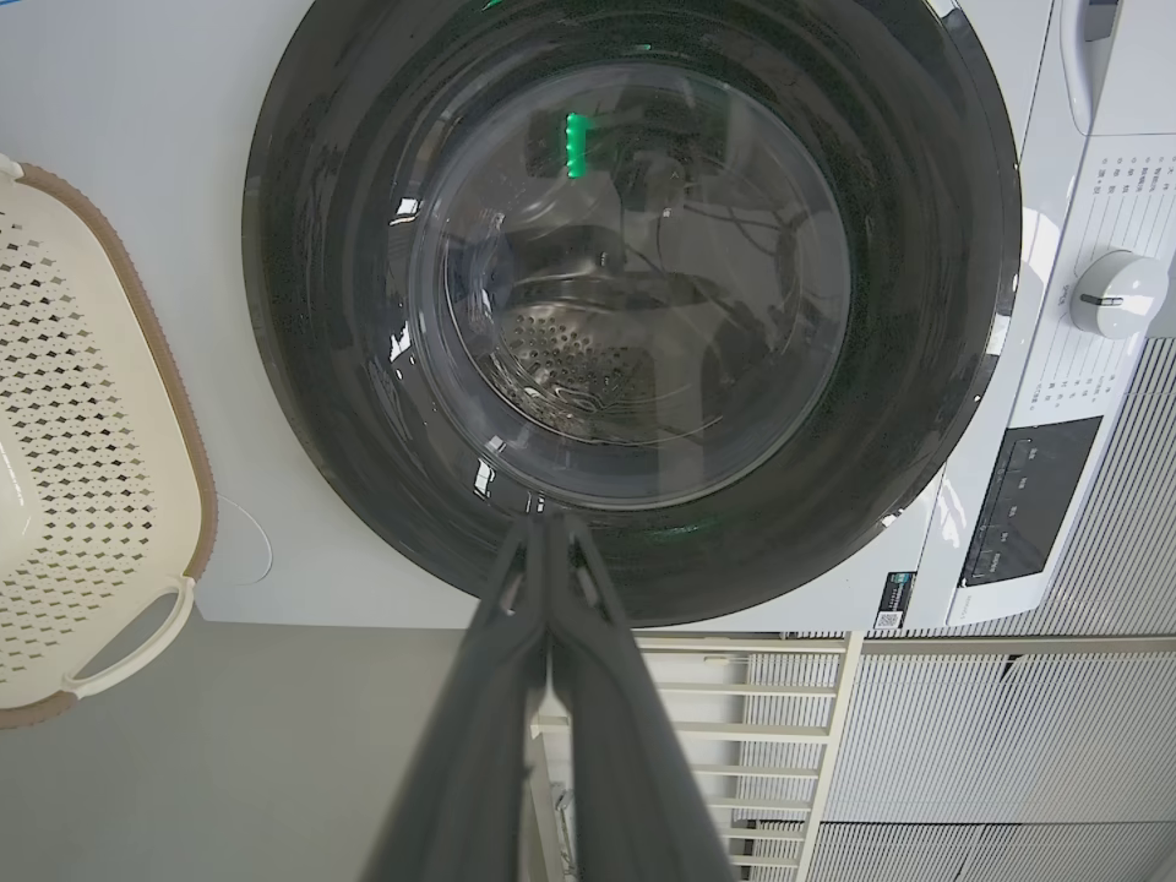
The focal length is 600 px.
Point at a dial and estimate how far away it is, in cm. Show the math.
Pixel: (1116, 293)
Opposite edges: (1104, 338), (1131, 252)
Apparent span = √((1131 - 1104)² + (338 - 252)²) = 90 px
Actual span ≈ 4.9 cm
Depth = focal length × actual span / apparent span = 600 × 4.9 / 90 = 32.7 cm
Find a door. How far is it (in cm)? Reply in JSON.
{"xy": [335, 306], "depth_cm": 36.4}
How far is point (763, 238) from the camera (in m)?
0.364
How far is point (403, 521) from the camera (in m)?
0.420
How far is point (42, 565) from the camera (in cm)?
40.7
